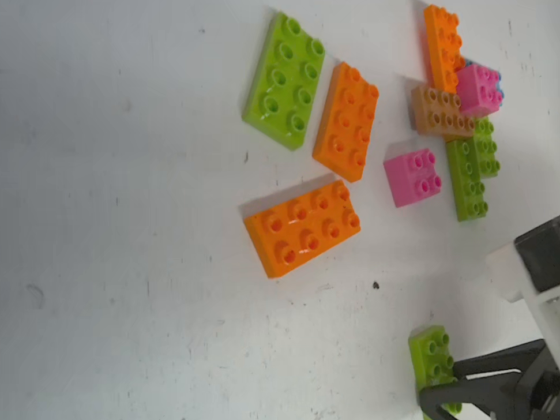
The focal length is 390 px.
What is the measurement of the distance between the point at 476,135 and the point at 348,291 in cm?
18.2

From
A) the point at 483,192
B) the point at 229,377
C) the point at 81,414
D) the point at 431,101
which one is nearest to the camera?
the point at 81,414

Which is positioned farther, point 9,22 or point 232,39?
point 232,39

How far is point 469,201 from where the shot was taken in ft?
0.992

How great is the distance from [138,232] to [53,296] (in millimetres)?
36

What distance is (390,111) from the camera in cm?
28.3

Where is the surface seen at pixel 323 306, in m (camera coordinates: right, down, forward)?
(0.027, 0.054, 0.225)

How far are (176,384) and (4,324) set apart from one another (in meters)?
0.062

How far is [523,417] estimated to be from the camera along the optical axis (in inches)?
6.65

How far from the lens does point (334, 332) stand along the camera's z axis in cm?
22.5

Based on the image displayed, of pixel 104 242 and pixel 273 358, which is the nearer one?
pixel 104 242

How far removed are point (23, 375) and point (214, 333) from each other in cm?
6.6

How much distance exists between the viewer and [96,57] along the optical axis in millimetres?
190

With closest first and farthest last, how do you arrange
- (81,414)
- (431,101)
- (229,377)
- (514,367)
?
(81,414)
(229,377)
(514,367)
(431,101)

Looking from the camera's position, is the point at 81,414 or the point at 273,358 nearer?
the point at 81,414

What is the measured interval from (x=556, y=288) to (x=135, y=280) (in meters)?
0.197

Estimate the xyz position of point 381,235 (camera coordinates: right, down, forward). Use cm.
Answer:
(7.1, 1.7, 25.8)

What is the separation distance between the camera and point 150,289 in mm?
182

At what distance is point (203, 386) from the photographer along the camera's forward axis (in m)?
0.185

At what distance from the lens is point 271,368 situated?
0.202 metres

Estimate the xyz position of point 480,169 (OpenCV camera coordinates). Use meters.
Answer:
(0.170, -0.033, 0.303)

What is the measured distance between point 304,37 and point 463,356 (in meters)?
0.247

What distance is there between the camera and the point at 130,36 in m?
0.199
